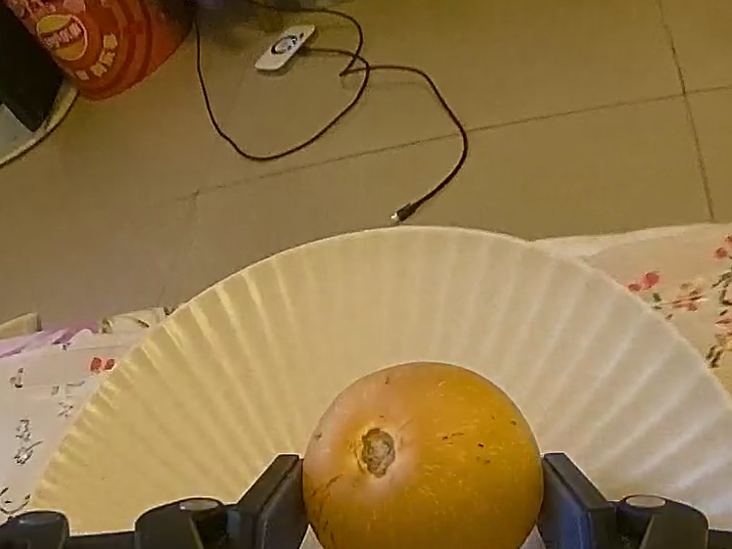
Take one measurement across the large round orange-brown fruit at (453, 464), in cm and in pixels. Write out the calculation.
Real size ≈ 4.5 cm
Endpoints: (314, 530), (529, 429)
Size in the image = sqrt((529 - 314)^2 + (530 - 429)^2) = 238 px
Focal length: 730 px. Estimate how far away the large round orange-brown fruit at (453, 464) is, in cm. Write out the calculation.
Distance = focal length * real size / size in the image = 730 * 4.5 / 238 = 13.8 cm
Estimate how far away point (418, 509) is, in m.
0.125
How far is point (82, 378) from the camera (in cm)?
28.2
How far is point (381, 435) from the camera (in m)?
0.131
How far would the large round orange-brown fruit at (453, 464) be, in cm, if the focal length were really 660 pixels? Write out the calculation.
Distance = focal length * real size / size in the image = 660 * 4.5 / 238 = 12.5 cm
